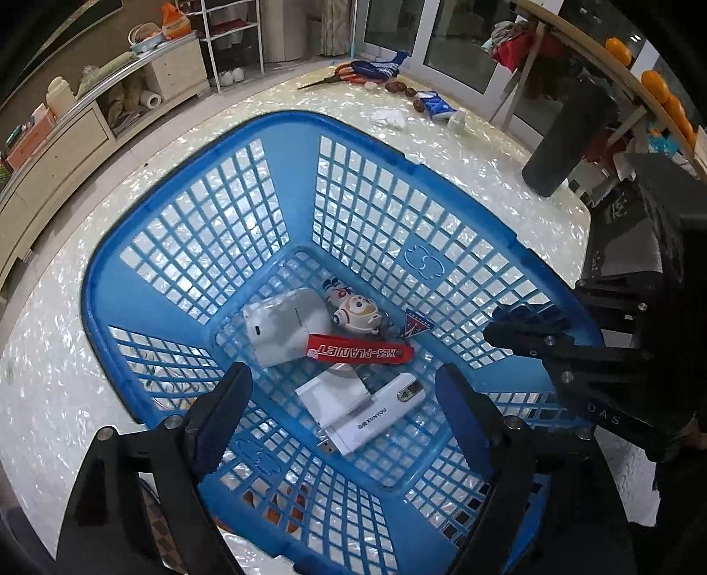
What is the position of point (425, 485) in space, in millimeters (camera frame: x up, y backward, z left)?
(-167, -186, -67)

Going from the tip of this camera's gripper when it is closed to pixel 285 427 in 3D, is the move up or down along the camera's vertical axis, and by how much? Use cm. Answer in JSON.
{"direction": "down", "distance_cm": 7.7}

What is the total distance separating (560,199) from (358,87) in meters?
0.413

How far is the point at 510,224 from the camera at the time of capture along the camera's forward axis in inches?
11.66

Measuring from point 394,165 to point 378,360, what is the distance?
146mm

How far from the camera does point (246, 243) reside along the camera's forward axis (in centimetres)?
21.1

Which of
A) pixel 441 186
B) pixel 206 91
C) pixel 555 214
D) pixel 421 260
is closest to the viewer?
pixel 441 186

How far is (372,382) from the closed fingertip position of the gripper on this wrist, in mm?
106

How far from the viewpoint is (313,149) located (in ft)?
0.542

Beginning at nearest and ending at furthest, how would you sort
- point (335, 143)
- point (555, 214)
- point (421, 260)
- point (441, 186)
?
point (441, 186)
point (335, 143)
point (421, 260)
point (555, 214)

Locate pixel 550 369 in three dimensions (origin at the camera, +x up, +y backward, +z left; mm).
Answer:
(-41, -112, -109)

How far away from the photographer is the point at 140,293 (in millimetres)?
136

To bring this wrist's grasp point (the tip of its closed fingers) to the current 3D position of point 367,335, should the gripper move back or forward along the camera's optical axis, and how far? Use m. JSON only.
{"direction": "forward", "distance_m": 0.090}

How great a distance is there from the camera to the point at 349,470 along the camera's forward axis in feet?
0.640

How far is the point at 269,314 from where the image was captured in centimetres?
21.5

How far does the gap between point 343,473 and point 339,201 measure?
217 millimetres

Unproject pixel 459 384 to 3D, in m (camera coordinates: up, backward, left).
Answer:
(-0.034, -0.093, -0.042)

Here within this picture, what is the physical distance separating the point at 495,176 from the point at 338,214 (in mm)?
287

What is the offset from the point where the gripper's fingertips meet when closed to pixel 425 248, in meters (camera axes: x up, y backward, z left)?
(0.065, -0.046, -0.052)

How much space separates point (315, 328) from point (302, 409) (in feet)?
0.232

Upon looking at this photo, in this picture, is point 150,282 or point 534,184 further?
point 534,184

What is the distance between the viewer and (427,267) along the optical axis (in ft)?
0.620

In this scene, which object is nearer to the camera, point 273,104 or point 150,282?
point 150,282

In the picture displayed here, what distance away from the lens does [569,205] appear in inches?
13.48

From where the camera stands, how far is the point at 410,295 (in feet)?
0.717

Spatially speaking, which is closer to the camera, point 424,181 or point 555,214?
point 424,181

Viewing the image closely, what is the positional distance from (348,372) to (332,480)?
0.299 ft
